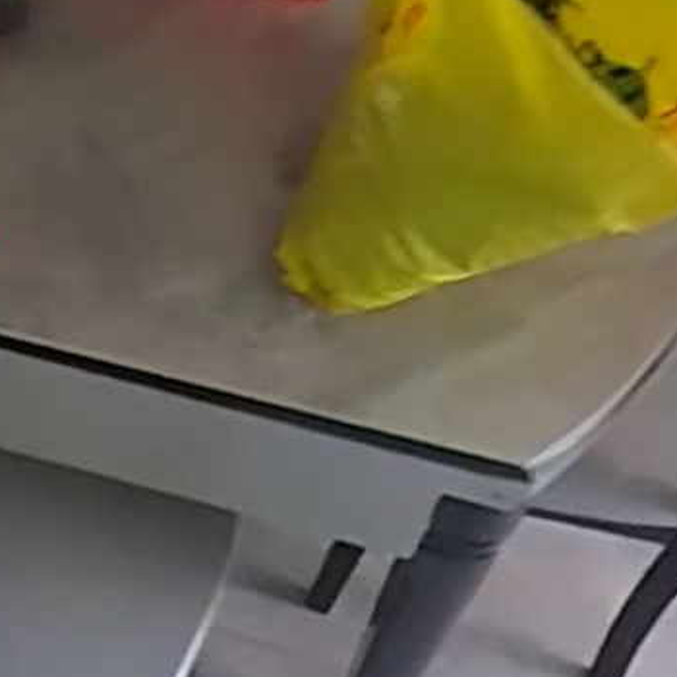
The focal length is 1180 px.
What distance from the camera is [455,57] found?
3.009 feet

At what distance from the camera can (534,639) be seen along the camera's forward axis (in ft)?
5.27

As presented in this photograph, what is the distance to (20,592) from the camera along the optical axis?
3.716 feet

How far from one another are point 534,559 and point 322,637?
31.4 cm

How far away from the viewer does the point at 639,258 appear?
1094 millimetres

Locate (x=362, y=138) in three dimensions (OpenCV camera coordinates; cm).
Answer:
(1.5, -15.1, 96.4)

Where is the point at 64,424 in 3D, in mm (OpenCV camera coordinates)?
(-242, 75, 1028)

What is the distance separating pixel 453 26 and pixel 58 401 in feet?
1.40

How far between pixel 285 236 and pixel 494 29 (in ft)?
0.72

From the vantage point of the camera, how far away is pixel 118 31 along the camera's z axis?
1296 millimetres

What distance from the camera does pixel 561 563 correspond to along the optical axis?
60.93 inches

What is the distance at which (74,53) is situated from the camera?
1312 mm

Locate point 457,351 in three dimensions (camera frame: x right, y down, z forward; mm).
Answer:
(95, 13, 1004)

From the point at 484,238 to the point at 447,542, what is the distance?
0.29 meters

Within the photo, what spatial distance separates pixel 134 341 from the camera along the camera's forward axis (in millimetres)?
955

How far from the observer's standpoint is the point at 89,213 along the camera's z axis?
1.10m

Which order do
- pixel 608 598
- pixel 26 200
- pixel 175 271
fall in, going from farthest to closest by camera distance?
pixel 608 598 → pixel 26 200 → pixel 175 271

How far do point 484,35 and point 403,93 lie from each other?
74 millimetres

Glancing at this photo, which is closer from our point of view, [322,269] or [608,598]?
[322,269]

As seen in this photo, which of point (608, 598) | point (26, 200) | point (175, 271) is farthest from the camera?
point (608, 598)

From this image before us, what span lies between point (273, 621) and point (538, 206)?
902mm
